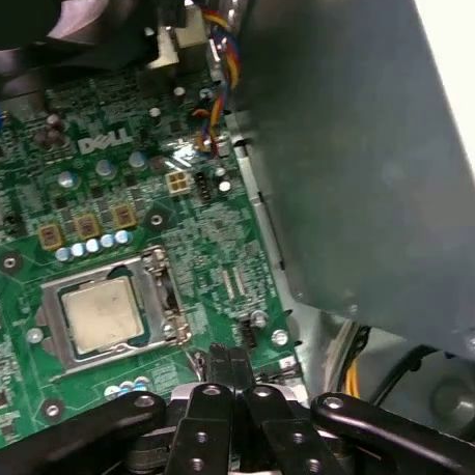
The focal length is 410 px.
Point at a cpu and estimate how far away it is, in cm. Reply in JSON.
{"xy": [101, 316], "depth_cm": 20.1}
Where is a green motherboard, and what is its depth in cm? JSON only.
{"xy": [3, 184], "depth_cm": 20.7}
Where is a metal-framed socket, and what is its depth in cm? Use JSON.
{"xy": [165, 295], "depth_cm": 21.0}
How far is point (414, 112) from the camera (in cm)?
8.8
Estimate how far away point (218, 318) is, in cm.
21.4
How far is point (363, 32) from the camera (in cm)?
9.7
